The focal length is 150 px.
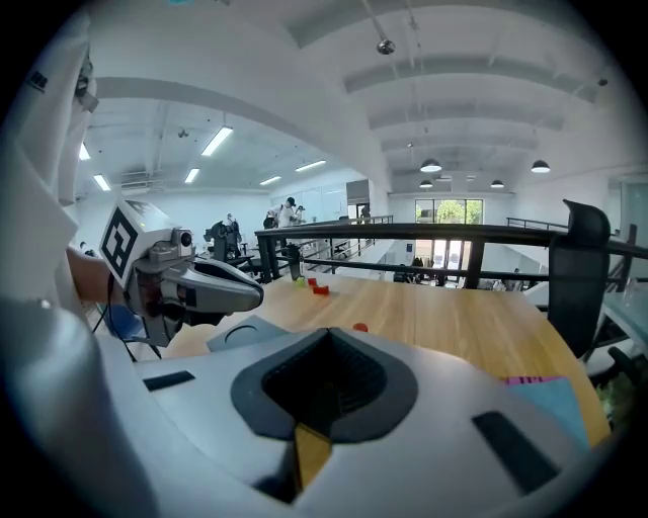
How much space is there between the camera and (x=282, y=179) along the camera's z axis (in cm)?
603.3

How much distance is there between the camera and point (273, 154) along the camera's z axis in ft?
15.80

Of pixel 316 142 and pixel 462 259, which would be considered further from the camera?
pixel 462 259

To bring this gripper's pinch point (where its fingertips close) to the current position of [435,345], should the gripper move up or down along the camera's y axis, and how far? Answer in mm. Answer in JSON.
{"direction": "down", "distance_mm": 177}

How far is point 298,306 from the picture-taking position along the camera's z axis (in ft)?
1.85

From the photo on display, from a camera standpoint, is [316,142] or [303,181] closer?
[316,142]

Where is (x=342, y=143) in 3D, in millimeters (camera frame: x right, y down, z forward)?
(254, -2089, 2475)

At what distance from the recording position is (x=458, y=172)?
14.646 ft

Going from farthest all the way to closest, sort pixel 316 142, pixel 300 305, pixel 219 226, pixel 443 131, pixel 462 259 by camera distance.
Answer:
pixel 462 259 > pixel 443 131 > pixel 316 142 > pixel 219 226 > pixel 300 305

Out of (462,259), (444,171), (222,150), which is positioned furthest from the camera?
(462,259)

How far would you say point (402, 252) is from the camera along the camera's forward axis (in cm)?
731.8

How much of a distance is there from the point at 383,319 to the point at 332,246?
6.724 ft

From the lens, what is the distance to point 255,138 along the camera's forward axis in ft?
11.50

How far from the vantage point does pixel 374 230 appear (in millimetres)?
778

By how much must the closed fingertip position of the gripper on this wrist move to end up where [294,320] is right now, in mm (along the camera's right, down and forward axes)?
(-110, 167, 372)

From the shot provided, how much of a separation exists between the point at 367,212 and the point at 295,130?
388.5 centimetres

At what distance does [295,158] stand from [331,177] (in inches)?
66.33

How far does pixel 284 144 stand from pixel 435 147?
5.09 m

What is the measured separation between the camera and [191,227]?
429.8 cm

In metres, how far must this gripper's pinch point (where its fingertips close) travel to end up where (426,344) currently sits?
0.37

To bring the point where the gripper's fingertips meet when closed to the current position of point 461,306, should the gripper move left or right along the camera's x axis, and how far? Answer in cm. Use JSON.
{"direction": "right", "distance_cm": 47.2}

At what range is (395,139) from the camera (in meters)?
3.99

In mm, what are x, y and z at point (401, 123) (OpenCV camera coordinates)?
(1963, -3555, 3144)

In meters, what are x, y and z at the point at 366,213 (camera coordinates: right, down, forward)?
(1.265, -1.394, 5.054)

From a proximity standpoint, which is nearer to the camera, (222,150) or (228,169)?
(222,150)

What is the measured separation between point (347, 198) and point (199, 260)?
552.4cm

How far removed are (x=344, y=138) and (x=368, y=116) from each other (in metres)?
1.90
